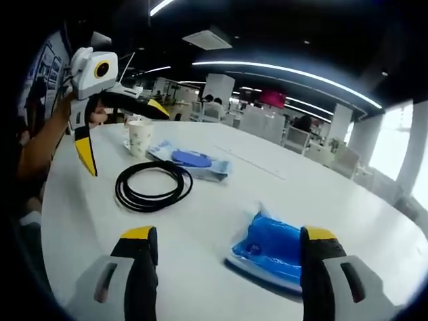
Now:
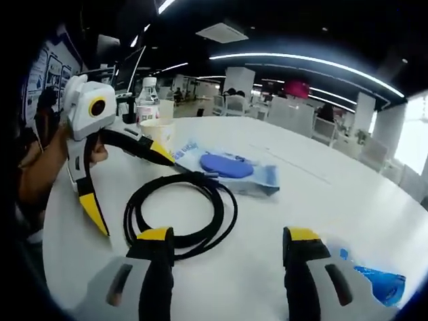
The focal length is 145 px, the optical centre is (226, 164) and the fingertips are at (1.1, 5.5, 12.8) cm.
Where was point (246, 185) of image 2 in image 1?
[204, 172]
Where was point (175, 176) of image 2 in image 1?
[151, 163]
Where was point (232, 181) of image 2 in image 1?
[194, 169]
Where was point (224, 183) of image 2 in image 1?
[187, 170]
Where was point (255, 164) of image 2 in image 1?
[214, 159]
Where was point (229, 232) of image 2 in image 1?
[185, 197]
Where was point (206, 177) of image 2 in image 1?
[175, 165]
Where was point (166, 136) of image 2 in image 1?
[147, 134]
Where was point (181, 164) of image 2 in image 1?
[157, 155]
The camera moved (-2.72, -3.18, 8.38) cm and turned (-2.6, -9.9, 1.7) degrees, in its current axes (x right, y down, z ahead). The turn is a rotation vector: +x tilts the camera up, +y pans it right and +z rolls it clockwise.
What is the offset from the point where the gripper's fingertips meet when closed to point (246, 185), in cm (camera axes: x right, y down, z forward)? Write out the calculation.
Same point in image 1: (204, 172)
Lens distortion: too large to triangulate
Depth ≈ 23.2 cm
Right of the camera = (x − centre x) × depth ÷ focal length = (246 − 226) × 23.2 ÷ 145 = 3.2 cm
Down from the camera = (y − centre y) × depth ÷ focal length = (185 − 164) × 23.2 ÷ 145 = 3.4 cm
Offset = (right, down, depth) − fingertips = (3.2, 3.4, 23.2) − (1.1, 5.5, 12.8) = (2.1, -2.1, 10.4) cm
Between the fingers? no
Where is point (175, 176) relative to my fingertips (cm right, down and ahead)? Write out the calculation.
Same point in image 1: (151, 163)
Lens distortion: small
Corrected for the turn = (151, 163) rotated by (2.6, 9.9, -1.7) degrees = (180, 158)
Shift in y = 158 − 176 = -18 px
Pixels from centre = 158 − 164 = -6 px
Depth = (focal length × move down − pixels from centre × move ahead) ÷ shift = (145 × (-3.18) − (-6) × 8.38) ÷ (-18) = (-461.1 − (-50.28)) ÷ (-18) = -410.82 ÷ (-18) = 22.8 cm
Right of the camera ≈ -8.5 cm
Down from the camera ≈ 1.9 cm
Offset = (right, down, depth) − fingertips = (-8.5, 1.9, 22.8) − (1.1, 5.5, 12.8) = (-9.6, -3.6, 10.0) cm
Between the fingers? no
